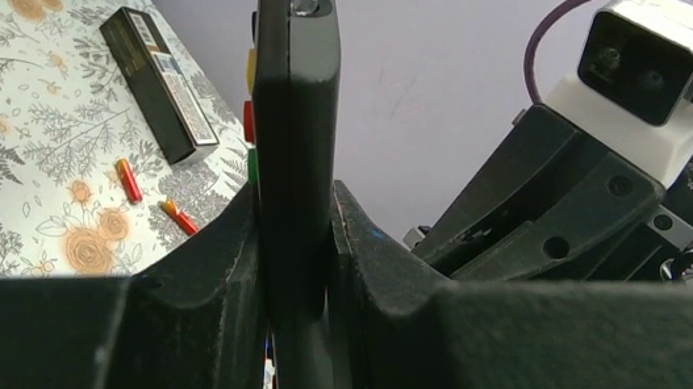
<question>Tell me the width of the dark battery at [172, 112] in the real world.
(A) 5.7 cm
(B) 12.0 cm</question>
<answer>(A) 5.7 cm</answer>
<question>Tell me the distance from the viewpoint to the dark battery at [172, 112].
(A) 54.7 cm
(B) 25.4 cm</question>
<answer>(A) 54.7 cm</answer>
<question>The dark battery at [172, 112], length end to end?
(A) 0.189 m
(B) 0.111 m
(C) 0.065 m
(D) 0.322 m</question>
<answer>(A) 0.189 m</answer>
